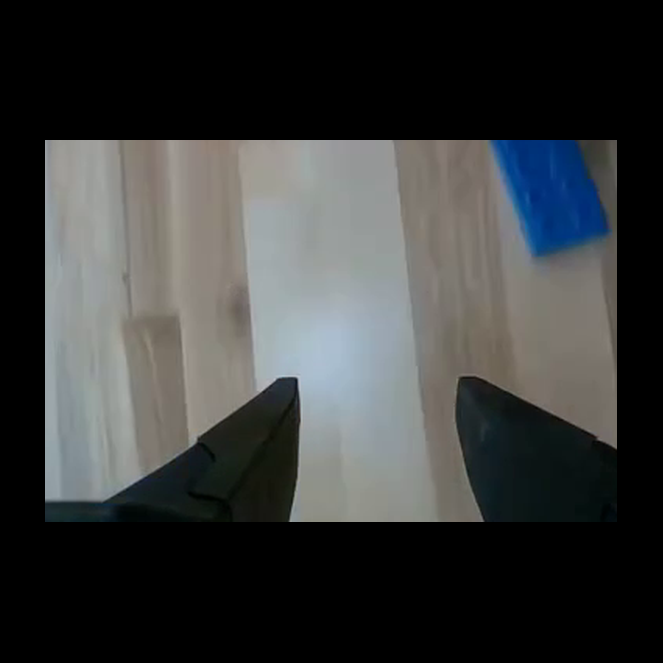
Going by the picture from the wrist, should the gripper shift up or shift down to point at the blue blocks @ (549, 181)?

Up

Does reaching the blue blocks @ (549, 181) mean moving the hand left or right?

Right

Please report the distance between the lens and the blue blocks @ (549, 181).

Approximately 22.6 cm

